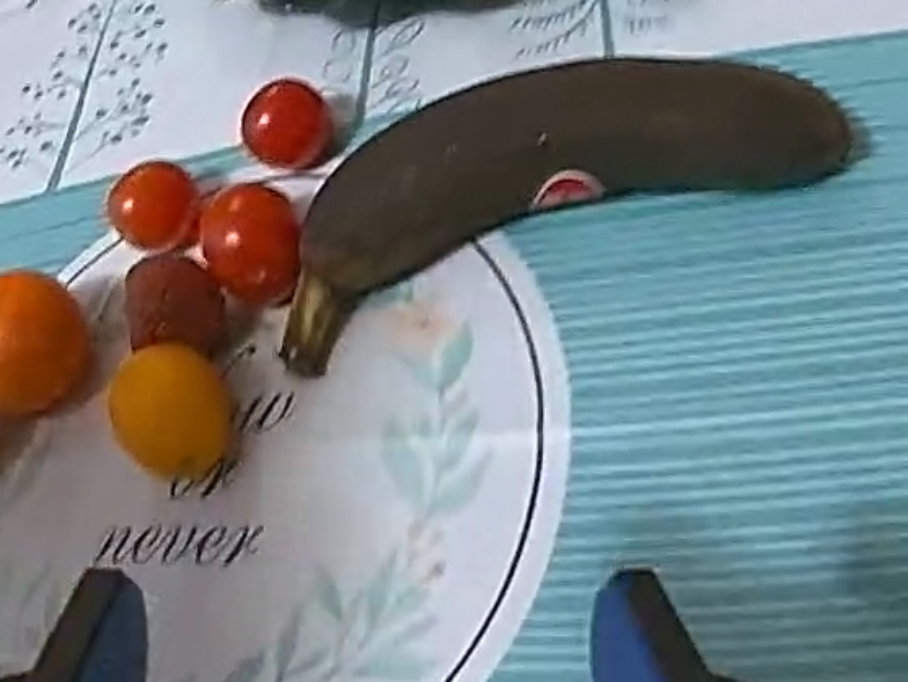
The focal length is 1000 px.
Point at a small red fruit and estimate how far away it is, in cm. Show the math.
Pixel: (250, 234)
Endpoints: (250, 183), (250, 302)
Size in pixels = 302 - 183 = 119 px
Actual size ≈ 3.3 cm
Distance = focal length · actual size / size in pixels = 1000 · 3.3 / 119 = 27.7 cm
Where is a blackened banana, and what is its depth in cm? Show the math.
Pixel: (494, 154)
Endpoints: (301, 266), (791, 76)
Size in pixels = √((791 - 301)² + (266 - 76)²) = 526 px
Actual size ≈ 13.4 cm
Distance = focal length · actual size / size in pixels = 1000 · 13.4 / 526 = 25.5 cm
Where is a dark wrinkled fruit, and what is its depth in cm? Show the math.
Pixel: (178, 301)
Endpoints: (124, 305), (225, 305)
Size in pixels = 225 - 124 = 101 px
Actual size ≈ 2.9 cm
Distance = focal length · actual size / size in pixels = 1000 · 2.9 / 101 = 28.7 cm
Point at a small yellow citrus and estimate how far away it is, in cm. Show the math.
Pixel: (168, 395)
Endpoints: (157, 343), (181, 478)
Size in pixels = √((181 - 157)² + (478 - 343)²) = 137 px
Actual size ≈ 3.5 cm
Distance = focal length · actual size / size in pixels = 1000 · 3.5 / 137 = 25.5 cm
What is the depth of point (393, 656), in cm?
21.5
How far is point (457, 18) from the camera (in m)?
0.317
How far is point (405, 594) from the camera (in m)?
0.222
